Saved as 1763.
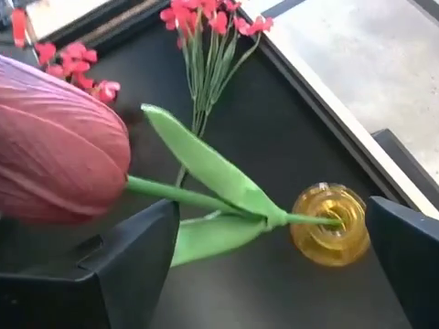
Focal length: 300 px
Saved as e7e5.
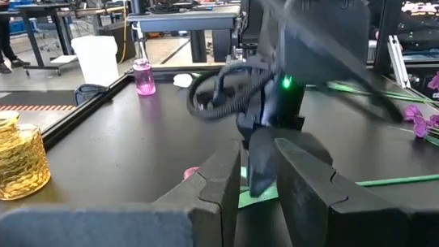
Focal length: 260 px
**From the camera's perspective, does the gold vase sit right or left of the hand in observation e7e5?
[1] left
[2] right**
[1]

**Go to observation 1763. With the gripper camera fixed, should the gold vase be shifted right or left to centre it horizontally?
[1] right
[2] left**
[2]

